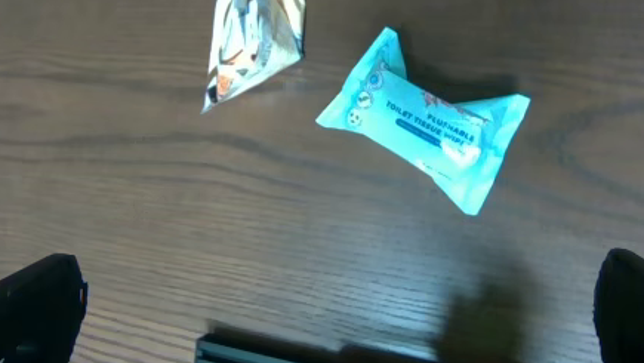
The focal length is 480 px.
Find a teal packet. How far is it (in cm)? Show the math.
Location: (449, 137)
Endpoints: (352, 68), (502, 158)
Apparent size = √((502 - 352)² + (158 - 68)²) = 175 px
Actual size ≈ 11.7 cm
Distance = focal length · actual size / apparent size = 480 · 11.7 / 175 = 32.1 cm
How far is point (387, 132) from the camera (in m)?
0.33
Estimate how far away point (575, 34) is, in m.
0.34
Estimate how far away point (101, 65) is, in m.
0.46
